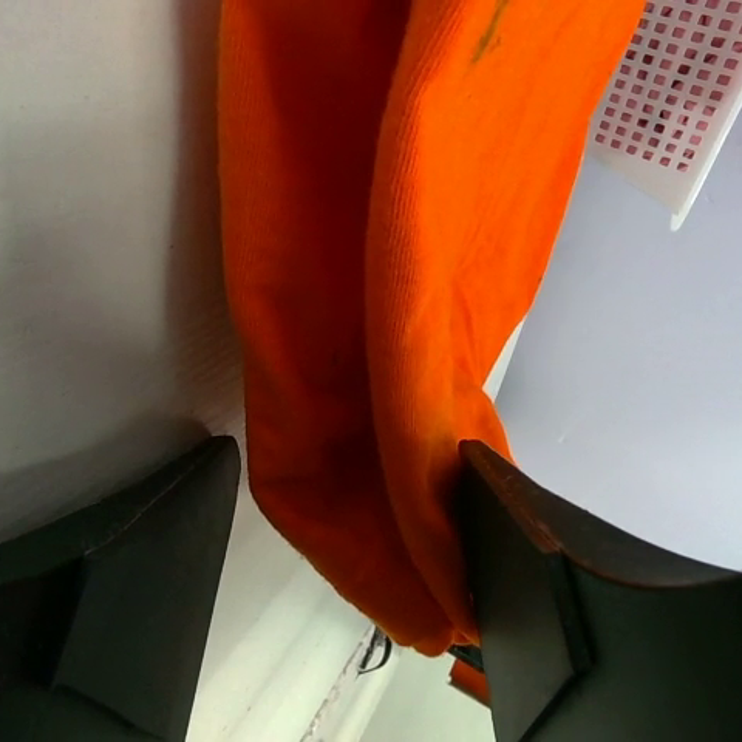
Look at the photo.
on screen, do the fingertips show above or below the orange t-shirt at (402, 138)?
below
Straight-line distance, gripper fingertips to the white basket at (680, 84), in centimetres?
43.5 cm
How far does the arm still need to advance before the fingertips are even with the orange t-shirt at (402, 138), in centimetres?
0.5 cm
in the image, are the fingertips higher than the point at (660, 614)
yes
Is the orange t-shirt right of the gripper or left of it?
right
